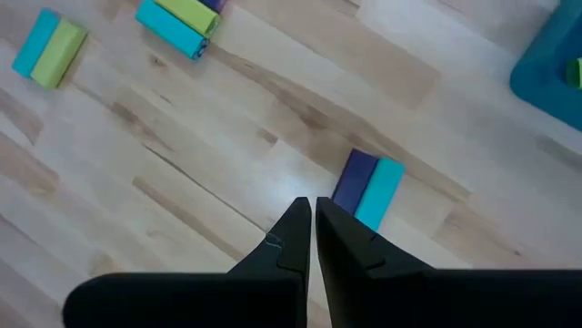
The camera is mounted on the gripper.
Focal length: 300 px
1. Would turning the camera right swing it toward or away from the yellow-green block at pixel <67, 37>?
Away from.
2. Of the two sideways gaps around the yellow-green block at pixel <67, 37>, is the gap to the left border the larger one?
No.
3. If the photo were flipped upside down, which of the yellow-green block at pixel <67, 37> or the purple block at pixel <360, 165> would end up nearer the top edge?
The purple block.
